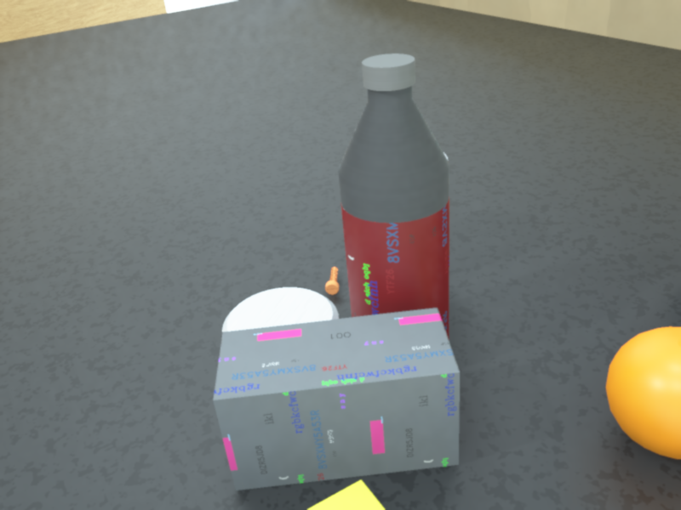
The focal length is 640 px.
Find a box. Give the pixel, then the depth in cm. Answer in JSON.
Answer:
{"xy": [338, 399], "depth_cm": 34.9}

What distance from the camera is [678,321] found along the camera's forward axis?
0.479 m

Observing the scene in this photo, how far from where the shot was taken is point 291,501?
37.1cm

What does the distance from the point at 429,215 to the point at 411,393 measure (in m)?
0.106

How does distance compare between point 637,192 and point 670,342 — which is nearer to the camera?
point 670,342

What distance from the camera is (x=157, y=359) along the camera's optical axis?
19.41 inches

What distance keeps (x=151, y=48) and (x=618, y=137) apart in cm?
107.6

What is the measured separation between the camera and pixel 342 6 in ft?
5.613

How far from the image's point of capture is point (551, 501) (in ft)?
1.170

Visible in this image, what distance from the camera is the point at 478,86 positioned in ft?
3.324

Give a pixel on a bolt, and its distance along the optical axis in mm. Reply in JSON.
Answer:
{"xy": [332, 282], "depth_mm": 544}

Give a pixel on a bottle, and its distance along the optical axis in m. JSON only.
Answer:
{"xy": [395, 200], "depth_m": 0.372}

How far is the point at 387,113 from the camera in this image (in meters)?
0.366

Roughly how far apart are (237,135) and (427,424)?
64.0cm

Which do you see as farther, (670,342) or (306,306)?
(306,306)

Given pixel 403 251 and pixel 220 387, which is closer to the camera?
pixel 220 387

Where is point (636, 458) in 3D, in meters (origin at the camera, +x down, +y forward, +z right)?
(0.119, 0.376, 0.173)

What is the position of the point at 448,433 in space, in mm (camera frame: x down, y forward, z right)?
(102, 368, 62)

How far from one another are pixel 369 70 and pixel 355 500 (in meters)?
0.229

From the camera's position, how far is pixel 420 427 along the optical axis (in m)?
0.364
